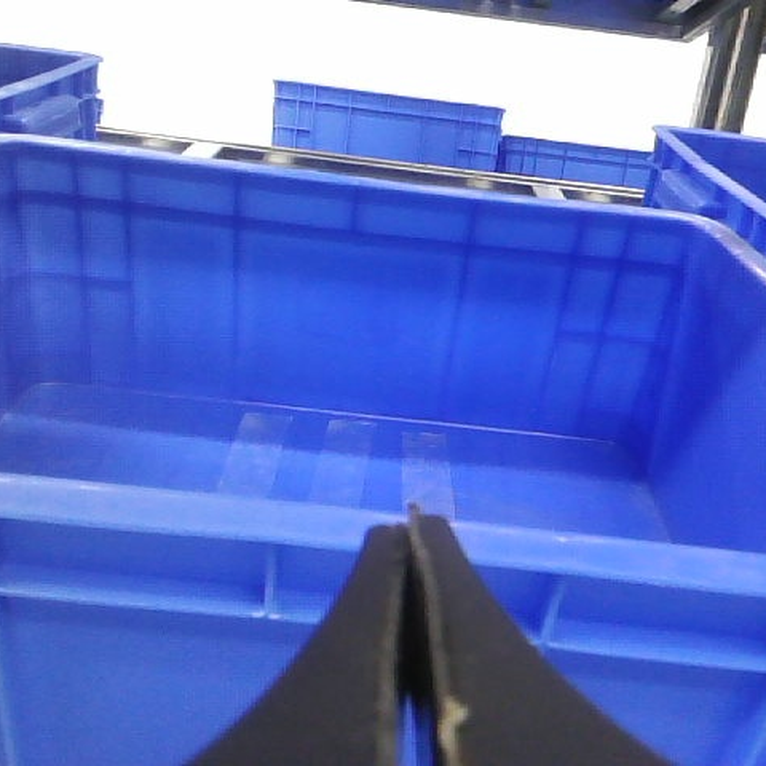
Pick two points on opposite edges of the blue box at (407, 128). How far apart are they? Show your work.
Real size: about 41.8 cm
Edge pixels: (274, 112), (498, 140)
Size in pixels = sqrt((498 - 274)^2 + (140 - 112)^2) = 226 px
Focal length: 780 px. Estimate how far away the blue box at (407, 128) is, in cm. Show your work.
Distance = focal length * real size / size in pixels = 780 * 41.8 / 226 = 144.3 cm
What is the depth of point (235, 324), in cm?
49.7
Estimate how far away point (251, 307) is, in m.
0.491
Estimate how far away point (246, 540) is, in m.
0.186
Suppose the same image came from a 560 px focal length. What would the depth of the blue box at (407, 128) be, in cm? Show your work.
Distance = focal length * real size / size in pixels = 560 * 41.8 / 226 = 103.6 cm
